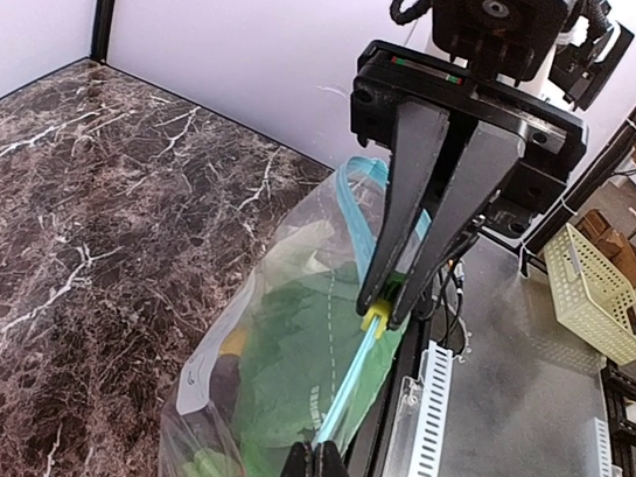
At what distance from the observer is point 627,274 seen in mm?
2651

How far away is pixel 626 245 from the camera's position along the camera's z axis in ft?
8.79

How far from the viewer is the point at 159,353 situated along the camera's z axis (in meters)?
0.37

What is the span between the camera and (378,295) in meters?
0.14

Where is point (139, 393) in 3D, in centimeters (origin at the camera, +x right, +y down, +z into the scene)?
(-16.7, 14.6, 33.1)

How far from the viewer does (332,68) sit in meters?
0.66

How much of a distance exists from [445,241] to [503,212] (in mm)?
59

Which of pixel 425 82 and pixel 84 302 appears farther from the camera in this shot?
pixel 84 302

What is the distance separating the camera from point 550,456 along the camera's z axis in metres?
0.44

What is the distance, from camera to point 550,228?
0.70 metres

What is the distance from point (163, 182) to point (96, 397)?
31.3 centimetres

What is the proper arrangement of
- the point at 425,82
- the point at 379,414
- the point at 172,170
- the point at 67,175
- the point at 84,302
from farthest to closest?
1. the point at 172,170
2. the point at 67,175
3. the point at 379,414
4. the point at 84,302
5. the point at 425,82

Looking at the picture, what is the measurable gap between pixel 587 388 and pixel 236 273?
0.63 meters

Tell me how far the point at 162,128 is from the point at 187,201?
17.6cm

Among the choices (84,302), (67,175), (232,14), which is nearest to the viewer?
(84,302)

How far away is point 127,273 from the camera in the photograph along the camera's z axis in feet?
1.35

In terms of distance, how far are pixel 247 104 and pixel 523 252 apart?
625 mm

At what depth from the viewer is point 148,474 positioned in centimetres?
28.4

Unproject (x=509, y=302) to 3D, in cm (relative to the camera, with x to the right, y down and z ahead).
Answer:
(33.5, 11.1, 64.1)

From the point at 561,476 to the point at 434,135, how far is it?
1.855 feet

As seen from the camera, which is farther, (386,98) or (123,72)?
(123,72)

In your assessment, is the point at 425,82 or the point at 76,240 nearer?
the point at 425,82

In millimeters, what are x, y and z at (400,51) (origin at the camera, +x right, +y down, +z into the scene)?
(35, -77, 151)
